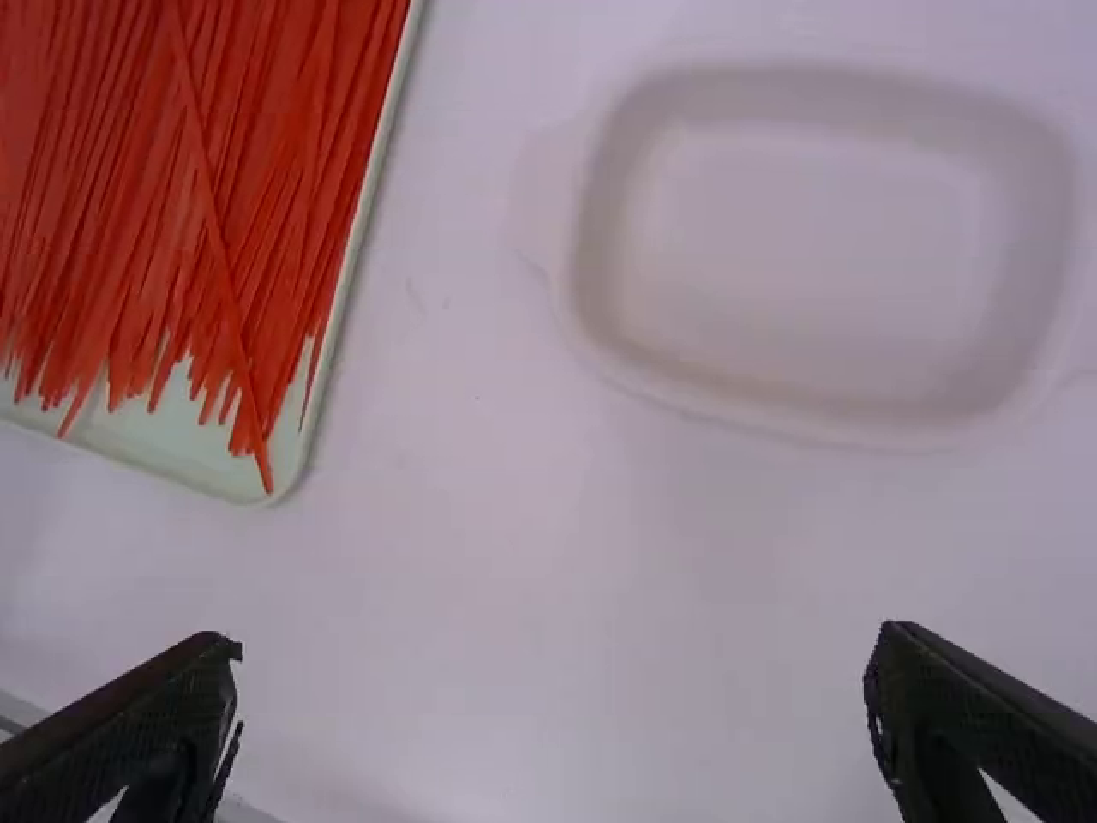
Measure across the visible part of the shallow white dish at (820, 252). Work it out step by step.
Actual span ≈ 14.6 cm
Opposite edges: (773, 431), (822, 64)
Span in pixels = √((822 - 773)² + (431 - 64)²) = 370 px
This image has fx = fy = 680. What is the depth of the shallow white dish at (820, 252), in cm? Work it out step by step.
Depth = focal length × actual span / span in pixels = 680 × 14.6 / 370 = 26.8 cm
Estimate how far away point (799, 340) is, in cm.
29.2
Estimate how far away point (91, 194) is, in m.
0.365
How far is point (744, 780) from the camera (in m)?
0.299
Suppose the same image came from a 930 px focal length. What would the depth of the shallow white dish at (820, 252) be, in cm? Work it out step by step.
Depth = focal length × actual span / span in pixels = 930 × 14.6 / 370 = 36.7 cm
